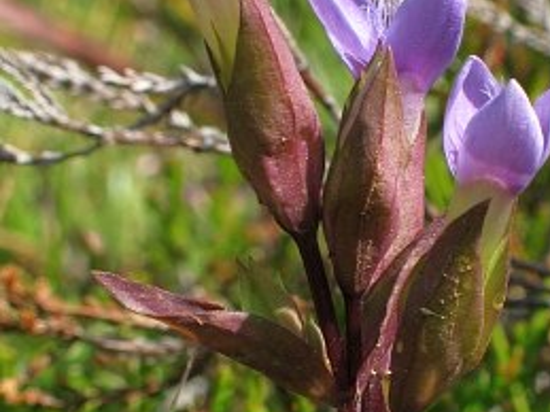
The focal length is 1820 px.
Relative to the camera, the flower stalk sits at a depth of 14.0 centimeters.
The estimated depth of the opposite leaf seen at x=232, y=336 from the camera is 14.1 centimeters.
Pixel x=430, y=64 lies at roughly 14.6 centimeters from the camera.
The estimated depth of pixel x=376, y=207 from the camera is 14.0 centimeters.
